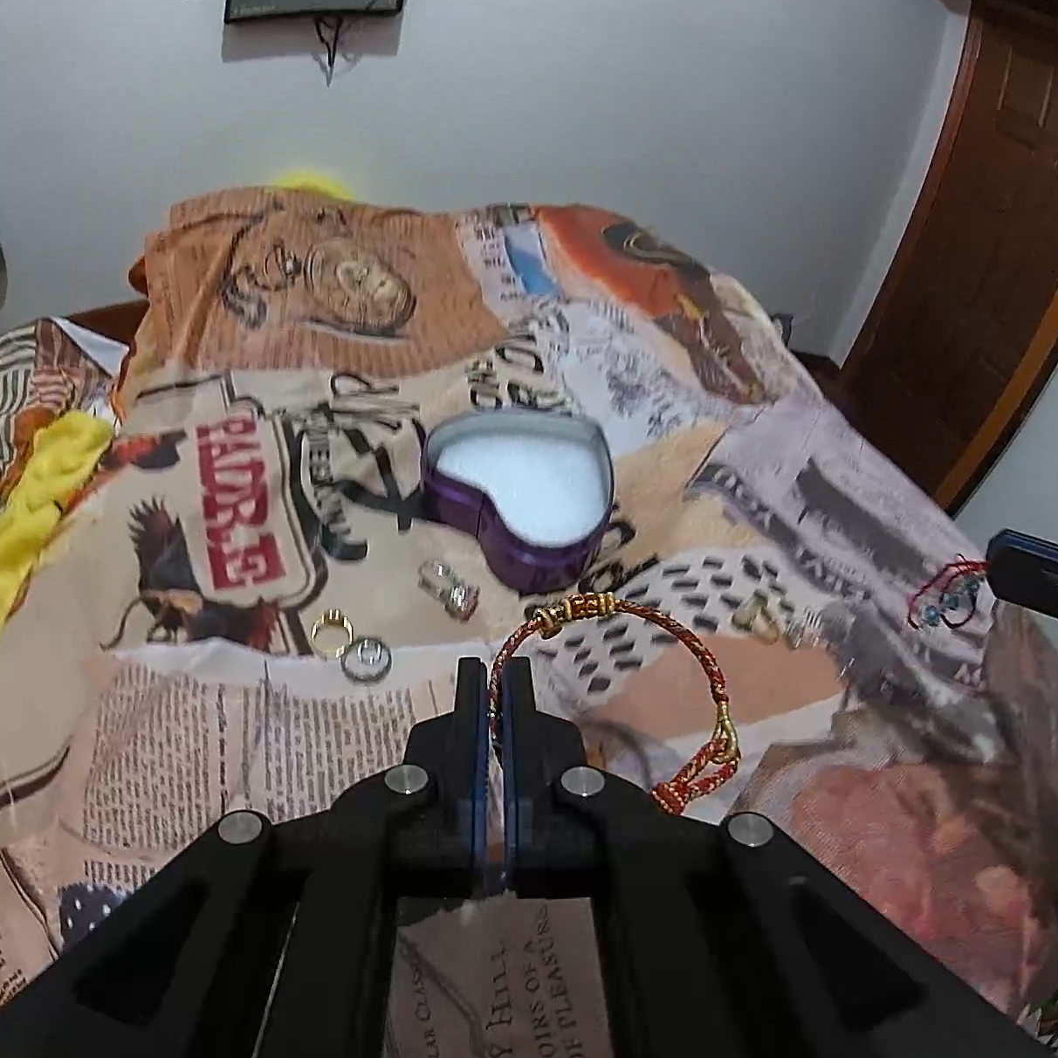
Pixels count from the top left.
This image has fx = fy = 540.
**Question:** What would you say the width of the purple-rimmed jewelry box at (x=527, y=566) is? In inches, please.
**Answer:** 3.7 inches.

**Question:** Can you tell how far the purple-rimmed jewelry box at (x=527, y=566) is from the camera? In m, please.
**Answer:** 0.248 metres.

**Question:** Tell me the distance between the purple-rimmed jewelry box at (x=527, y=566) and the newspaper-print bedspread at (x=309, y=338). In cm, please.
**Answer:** 33.6 centimetres.

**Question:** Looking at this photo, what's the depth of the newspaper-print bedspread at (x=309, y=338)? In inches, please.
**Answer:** 17.6 inches.

